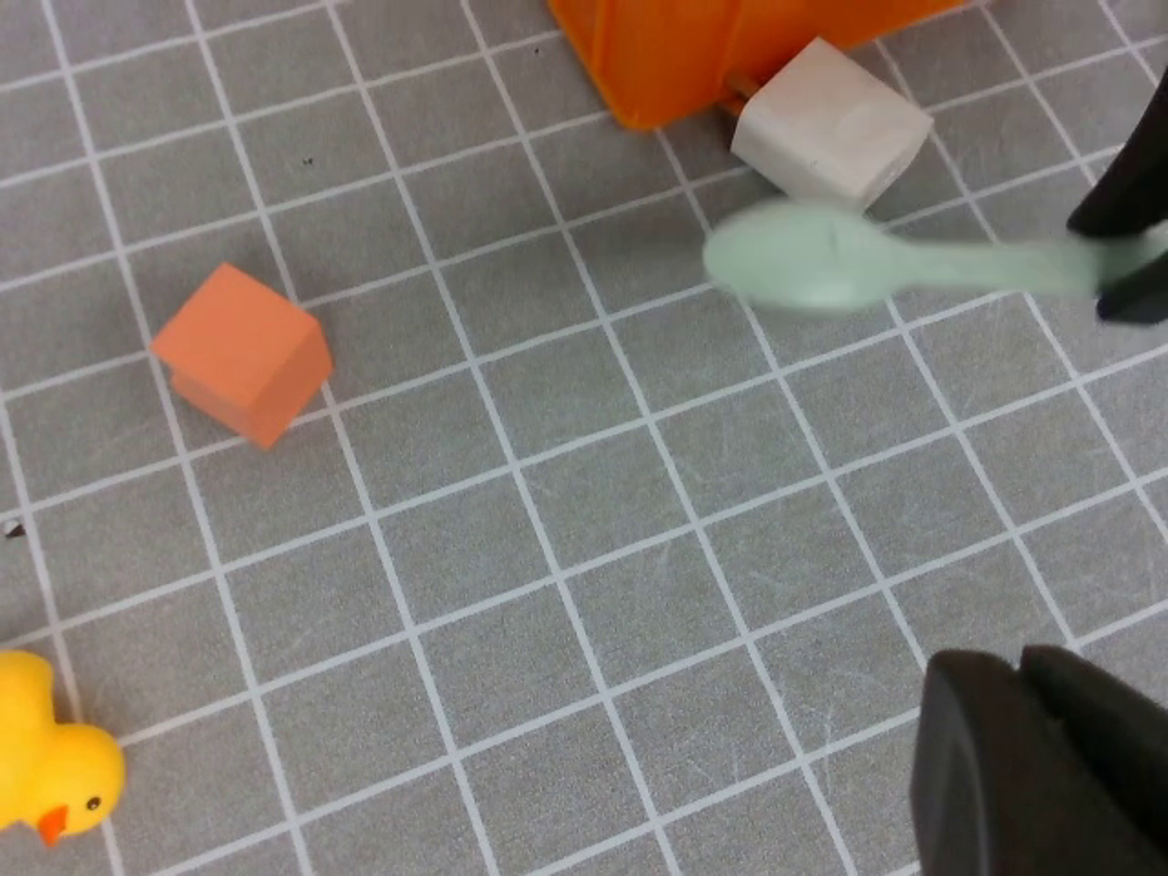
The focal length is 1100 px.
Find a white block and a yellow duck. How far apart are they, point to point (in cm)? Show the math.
White block: pixel (831, 125), depth ~ 41.0 cm
Yellow duck: pixel (46, 769), depth ~ 29.3 cm
Difference in the image plane ~ 31.1 cm
Depth difference = 41.0 - 29.3 = 11.7 cm
Straight-line distance = sqrt(difference in the image plane**2 + depth difference**2) = sqrt(31.1**2 + 11.7**2) = 33.2 cm
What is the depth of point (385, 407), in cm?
38.5
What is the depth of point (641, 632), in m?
0.36
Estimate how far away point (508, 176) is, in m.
0.42
